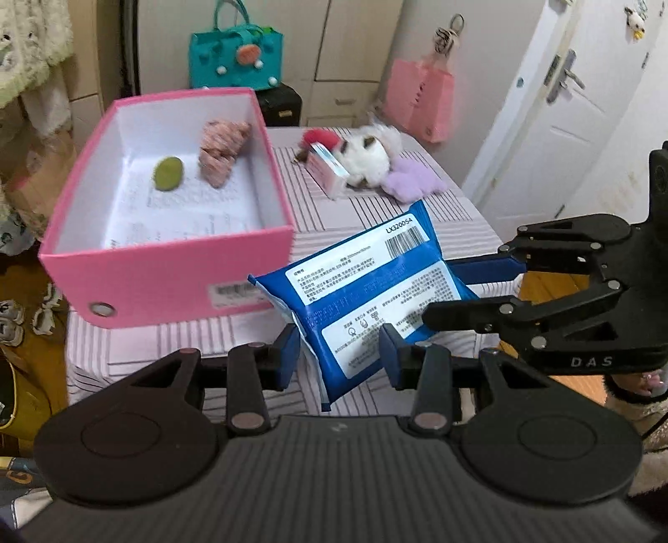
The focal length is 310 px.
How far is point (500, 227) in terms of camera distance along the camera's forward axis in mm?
1335

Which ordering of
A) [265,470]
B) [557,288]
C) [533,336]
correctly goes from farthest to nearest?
[557,288]
[533,336]
[265,470]

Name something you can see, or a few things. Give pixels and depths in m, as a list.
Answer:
- purple plush toy [411, 183]: 0.437 m
- striped tablecloth [375, 208]: 0.431 m
- crumpled pink cloth [221, 154]: 0.366 m
- white plush toy [370, 156]: 0.410 m
- small white carton [328, 166]: 0.405 m
- pink box [175, 287]: 0.219 m

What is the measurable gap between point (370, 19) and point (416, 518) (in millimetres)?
1411

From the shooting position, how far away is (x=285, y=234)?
0.218 m

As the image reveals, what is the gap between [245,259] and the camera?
0.224 meters

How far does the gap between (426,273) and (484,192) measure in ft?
3.577

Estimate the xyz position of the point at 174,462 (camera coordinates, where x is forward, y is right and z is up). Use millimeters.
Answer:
(41, -29, -37)

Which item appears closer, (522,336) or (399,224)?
(522,336)

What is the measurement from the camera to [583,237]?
157mm

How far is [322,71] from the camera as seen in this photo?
1.125 m

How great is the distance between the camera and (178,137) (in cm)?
38.9

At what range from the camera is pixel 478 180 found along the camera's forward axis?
1.044 meters

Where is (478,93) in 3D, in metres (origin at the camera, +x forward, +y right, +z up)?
(0.857, 0.474, 0.549)

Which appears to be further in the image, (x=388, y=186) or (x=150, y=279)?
(x=388, y=186)

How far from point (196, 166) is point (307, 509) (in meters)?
0.454

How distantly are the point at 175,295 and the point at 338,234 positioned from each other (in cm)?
21.1

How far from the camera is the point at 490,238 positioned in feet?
1.484
